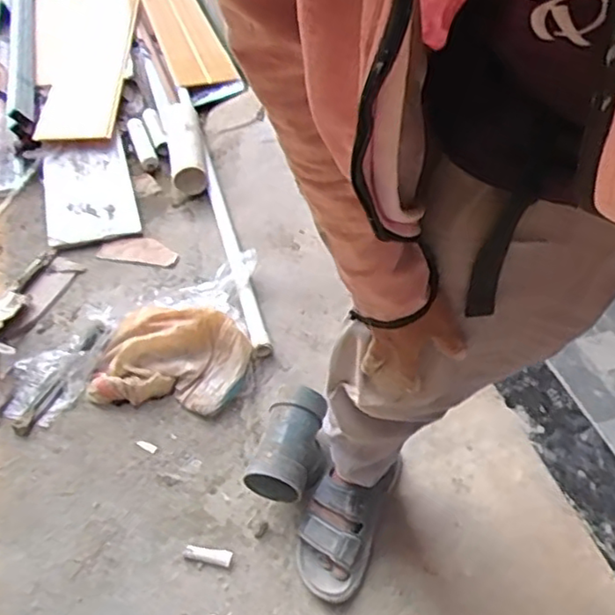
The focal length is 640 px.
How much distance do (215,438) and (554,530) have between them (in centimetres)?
58.8

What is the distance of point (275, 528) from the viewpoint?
1047 millimetres

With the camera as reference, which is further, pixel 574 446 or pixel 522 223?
pixel 574 446

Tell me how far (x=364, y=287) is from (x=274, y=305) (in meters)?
0.907

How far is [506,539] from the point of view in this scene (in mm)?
977

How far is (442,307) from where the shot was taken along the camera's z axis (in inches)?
21.06

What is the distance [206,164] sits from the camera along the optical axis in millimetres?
1763

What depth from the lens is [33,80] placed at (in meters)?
2.115

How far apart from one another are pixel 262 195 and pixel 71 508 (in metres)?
0.887

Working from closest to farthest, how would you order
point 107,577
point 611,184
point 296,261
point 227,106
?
point 611,184 → point 107,577 → point 296,261 → point 227,106

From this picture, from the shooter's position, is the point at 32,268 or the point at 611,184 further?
the point at 32,268

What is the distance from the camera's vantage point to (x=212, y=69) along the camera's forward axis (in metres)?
2.362

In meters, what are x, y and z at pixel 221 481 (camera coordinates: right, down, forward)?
(-0.148, 0.299, 1.118)

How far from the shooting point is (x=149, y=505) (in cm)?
107.4

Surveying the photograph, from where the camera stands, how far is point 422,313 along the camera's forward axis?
1.723ft

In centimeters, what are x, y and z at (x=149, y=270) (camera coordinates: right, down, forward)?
(-37.3, -8.8, 152.3)

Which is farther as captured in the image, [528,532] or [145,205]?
[145,205]

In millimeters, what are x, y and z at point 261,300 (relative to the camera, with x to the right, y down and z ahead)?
(-100, -16, 1411)

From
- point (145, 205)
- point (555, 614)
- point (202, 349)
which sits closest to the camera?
point (555, 614)

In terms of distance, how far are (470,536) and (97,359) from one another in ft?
2.498

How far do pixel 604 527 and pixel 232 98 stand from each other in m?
1.718

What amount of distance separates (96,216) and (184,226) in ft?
0.726

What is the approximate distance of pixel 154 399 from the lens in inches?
47.98
